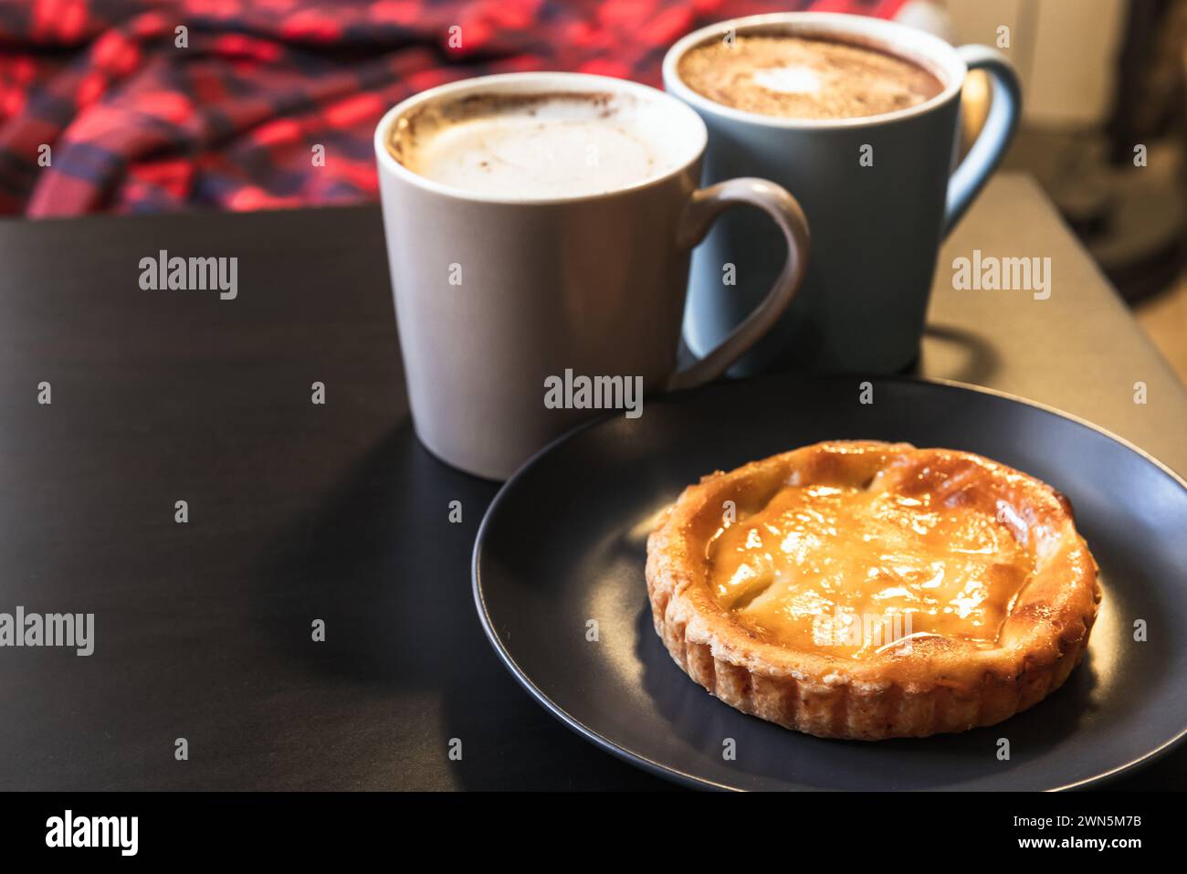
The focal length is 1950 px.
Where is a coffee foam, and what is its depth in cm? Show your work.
Location: (538, 142)
Endpoints: (388, 143), (688, 143)
Span in pixels = 688 - 388 = 300 px
Physical span ≈ 8.4 cm
Depth = focal length * physical span / span in pixels = 1950 * 8.4 / 300 = 54.6 cm
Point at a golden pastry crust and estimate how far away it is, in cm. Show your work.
Location: (886, 672)
Endpoints: (651, 597), (1096, 605)
Span in pixels = sqrt((1096 - 651)^2 + (605 - 597)^2) = 445 px
Physical span ≈ 10.3 cm
Depth = focal length * physical span / span in pixels = 1950 * 10.3 / 445 = 45.1 cm
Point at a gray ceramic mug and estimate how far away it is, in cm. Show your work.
Location: (557, 283)
Endpoints: (404, 351), (778, 186)
Span in pixels = sqrt((778 - 404)^2 + (351 - 186)^2) = 409 px
Physical span ≈ 10.9 cm
Depth = focal length * physical span / span in pixels = 1950 * 10.9 / 409 = 52.0 cm
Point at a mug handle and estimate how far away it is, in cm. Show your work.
Location: (783, 281)
Endpoints: (724, 372), (760, 179)
Span in pixels = sqrt((760 - 724)^2 + (372 - 179)^2) = 196 px
Physical span ≈ 5.3 cm
Depth = focal length * physical span / span in pixels = 1950 * 5.3 / 196 = 52.7 cm
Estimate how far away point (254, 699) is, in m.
0.471
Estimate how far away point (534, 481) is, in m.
0.511
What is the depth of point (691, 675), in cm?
46.0
